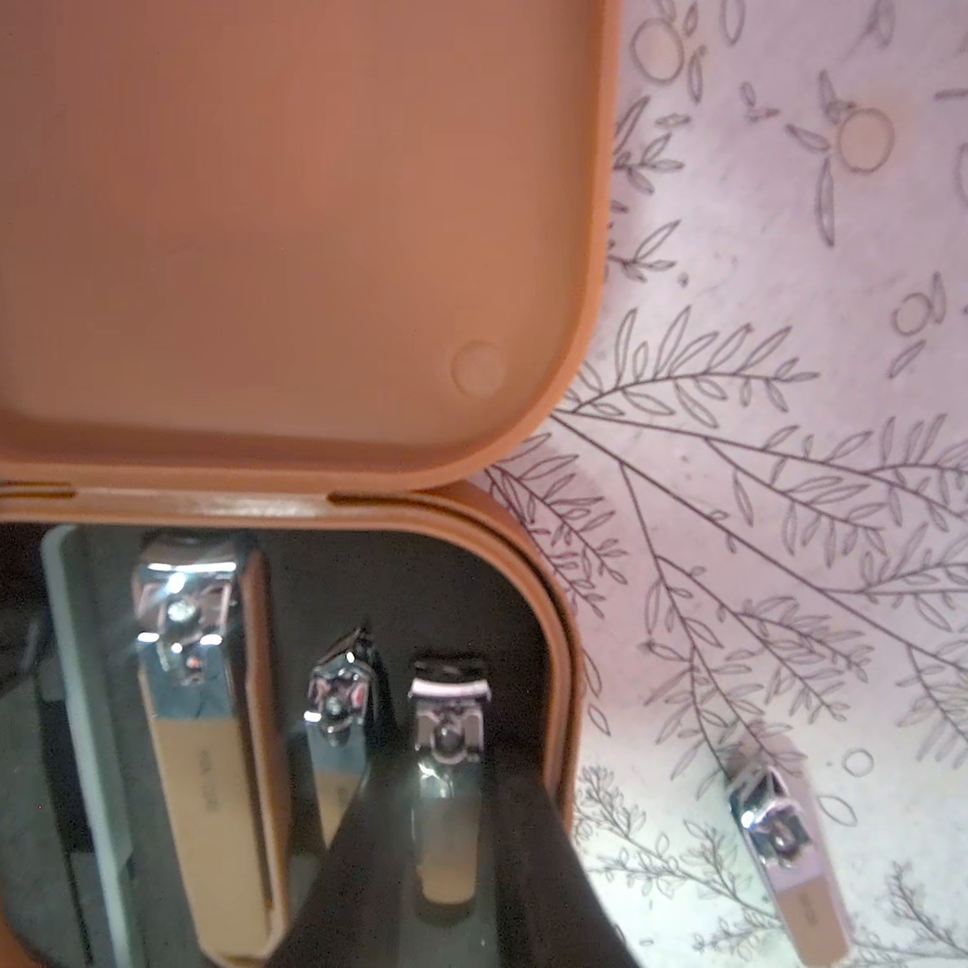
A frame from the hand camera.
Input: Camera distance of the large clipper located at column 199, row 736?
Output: 3.4 inches.
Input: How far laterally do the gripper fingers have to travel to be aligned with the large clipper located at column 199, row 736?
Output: 1.6 inches left.
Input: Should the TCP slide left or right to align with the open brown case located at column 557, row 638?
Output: Right.
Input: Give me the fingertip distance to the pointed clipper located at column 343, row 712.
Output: 0.9 inches.
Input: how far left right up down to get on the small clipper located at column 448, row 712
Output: 0.0 inches left / 0.6 inches up.
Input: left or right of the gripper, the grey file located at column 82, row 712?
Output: Left.
